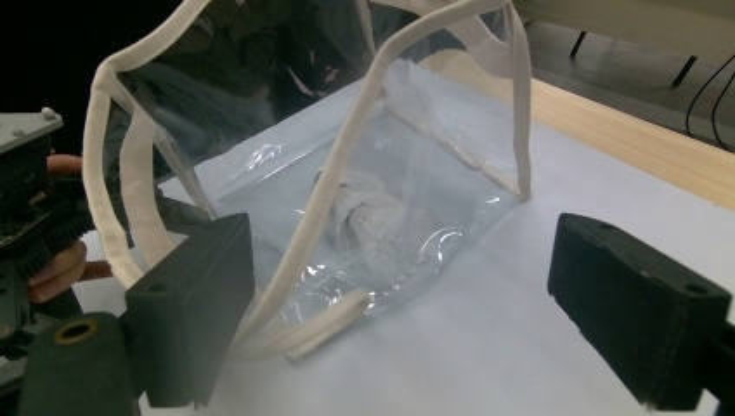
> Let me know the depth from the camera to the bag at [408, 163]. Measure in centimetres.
about 39 centimetres
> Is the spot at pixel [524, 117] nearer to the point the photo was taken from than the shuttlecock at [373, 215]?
yes
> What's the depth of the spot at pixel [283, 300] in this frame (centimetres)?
about 15 centimetres
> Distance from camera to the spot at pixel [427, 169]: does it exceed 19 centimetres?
yes
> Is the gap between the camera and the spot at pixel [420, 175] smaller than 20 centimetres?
no
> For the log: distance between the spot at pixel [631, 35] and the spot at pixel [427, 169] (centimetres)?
about 133 centimetres
